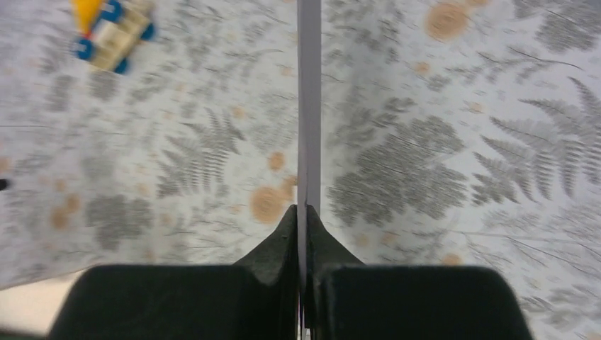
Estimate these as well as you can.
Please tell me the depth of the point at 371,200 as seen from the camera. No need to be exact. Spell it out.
thirty-four centimetres
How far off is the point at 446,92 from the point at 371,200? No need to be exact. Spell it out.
fourteen centimetres
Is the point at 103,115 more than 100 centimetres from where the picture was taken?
nope
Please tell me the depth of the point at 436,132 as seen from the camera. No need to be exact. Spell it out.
thirty-two centimetres
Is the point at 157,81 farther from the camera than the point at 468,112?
yep
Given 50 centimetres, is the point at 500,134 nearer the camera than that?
yep
